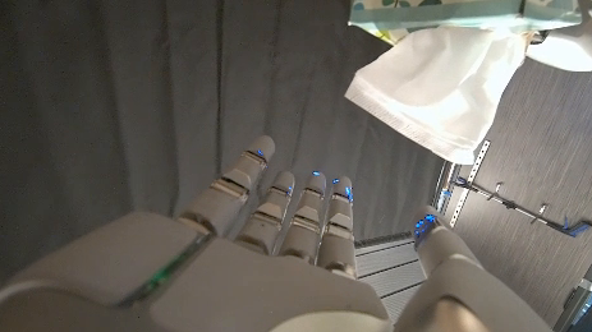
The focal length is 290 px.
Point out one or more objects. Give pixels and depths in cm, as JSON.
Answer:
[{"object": "tissue", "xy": [437, 87], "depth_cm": 14.7}]

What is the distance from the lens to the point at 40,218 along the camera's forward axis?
1.877ft

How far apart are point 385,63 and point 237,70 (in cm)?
49.3

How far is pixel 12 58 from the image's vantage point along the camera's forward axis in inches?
19.46

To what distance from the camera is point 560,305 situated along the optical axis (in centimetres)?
143.3

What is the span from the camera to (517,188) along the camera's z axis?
5.247ft

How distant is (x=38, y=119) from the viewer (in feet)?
1.73

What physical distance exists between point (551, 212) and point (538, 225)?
0.332ft

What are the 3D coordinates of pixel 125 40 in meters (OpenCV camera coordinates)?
(-0.269, -0.187, 0.533)

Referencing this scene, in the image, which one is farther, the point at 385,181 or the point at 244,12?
the point at 385,181

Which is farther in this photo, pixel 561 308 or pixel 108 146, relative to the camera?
pixel 561 308

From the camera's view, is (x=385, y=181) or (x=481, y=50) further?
(x=385, y=181)

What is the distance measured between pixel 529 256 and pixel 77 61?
7.140ft

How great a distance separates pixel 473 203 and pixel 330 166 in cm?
156.5

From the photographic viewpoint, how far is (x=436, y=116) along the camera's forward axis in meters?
0.15

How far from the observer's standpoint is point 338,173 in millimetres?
791

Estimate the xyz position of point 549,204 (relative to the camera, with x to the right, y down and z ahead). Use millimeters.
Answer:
(1495, 209, 1468)

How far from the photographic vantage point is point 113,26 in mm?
523
